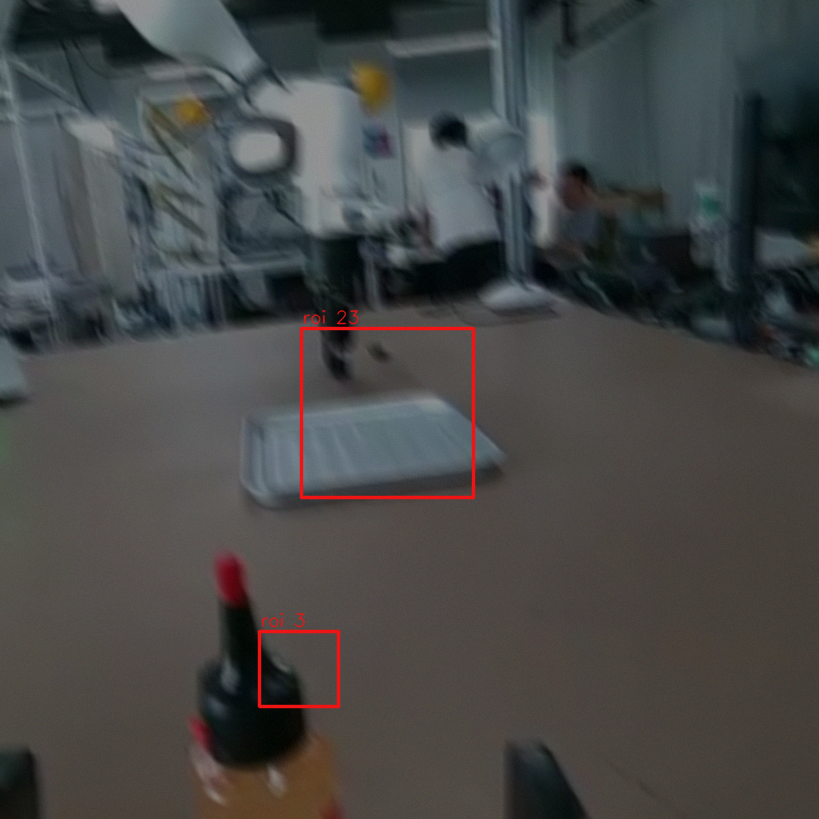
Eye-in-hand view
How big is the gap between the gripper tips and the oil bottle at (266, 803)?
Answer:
around 1 inch
